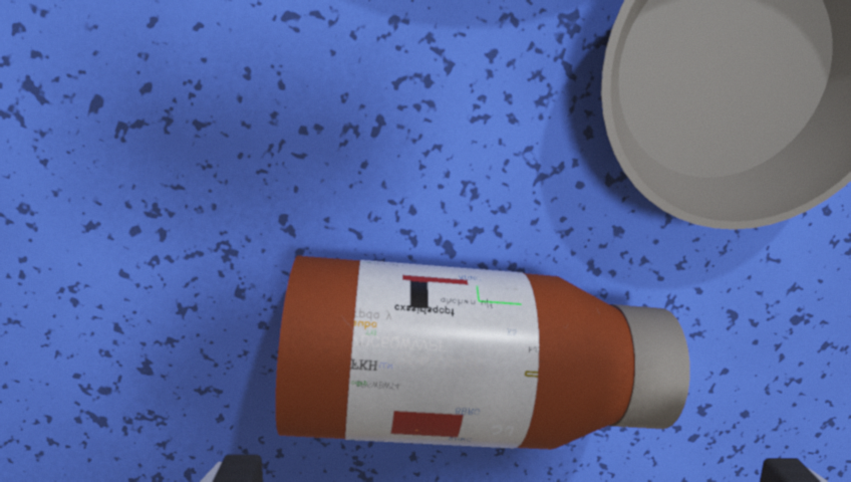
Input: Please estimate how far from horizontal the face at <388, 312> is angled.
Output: 50°
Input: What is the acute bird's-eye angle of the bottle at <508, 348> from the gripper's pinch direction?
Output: 5°
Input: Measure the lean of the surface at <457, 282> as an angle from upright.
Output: 12°
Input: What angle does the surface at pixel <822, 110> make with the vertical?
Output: 31°
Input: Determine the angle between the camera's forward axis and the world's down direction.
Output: 19°
